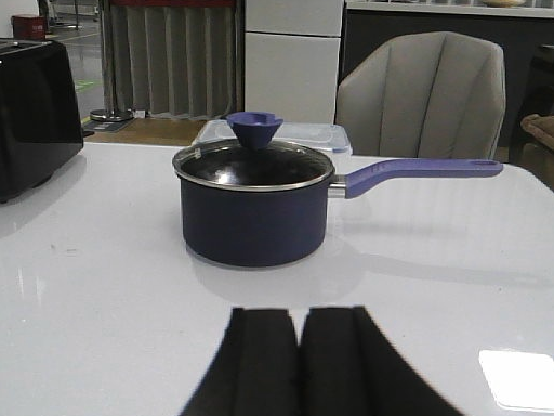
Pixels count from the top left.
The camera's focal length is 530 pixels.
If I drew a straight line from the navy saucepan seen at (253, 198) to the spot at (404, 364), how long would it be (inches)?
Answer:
About 16.4 in apart.
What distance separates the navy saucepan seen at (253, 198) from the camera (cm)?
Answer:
That's 50.4 cm.
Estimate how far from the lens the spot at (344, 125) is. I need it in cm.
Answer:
Looks like 164.0 cm.
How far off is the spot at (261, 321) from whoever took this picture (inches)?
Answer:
About 4.2 in.
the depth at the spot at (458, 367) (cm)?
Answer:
The camera is 41.3 cm from the spot at (458, 367).
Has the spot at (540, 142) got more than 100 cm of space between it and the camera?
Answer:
Yep.
